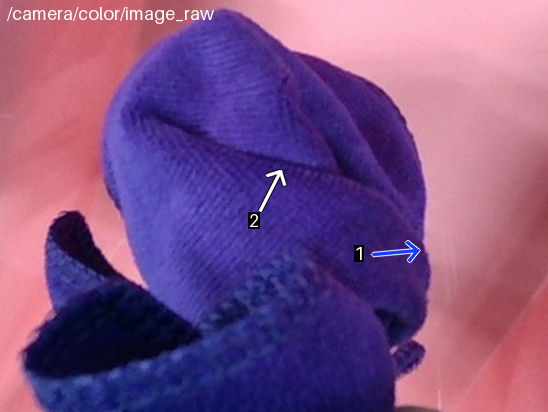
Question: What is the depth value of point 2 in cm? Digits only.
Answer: 11.4

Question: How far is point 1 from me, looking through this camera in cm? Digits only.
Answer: 12.9

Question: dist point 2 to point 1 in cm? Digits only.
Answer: 3.4

